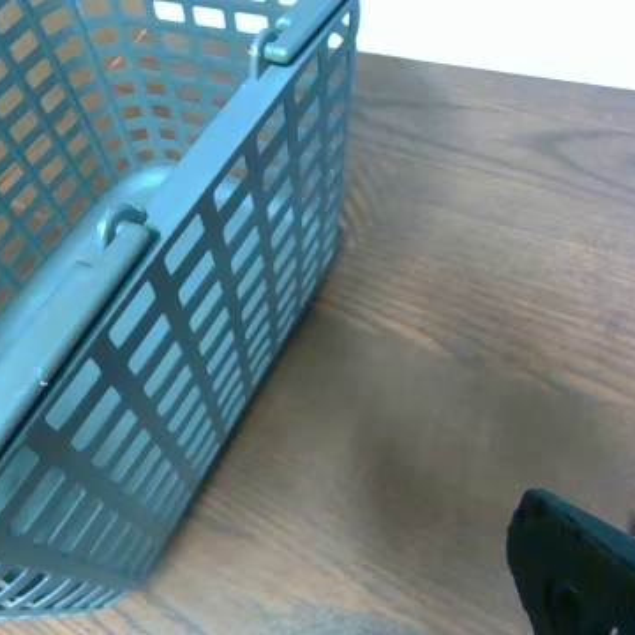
> How far is it, along the gripper's heading, from the fingertips to the basket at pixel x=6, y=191? Give it in inches. Number only.
15
> Check whether the basket lies right of the TCP. Yes or no?
no
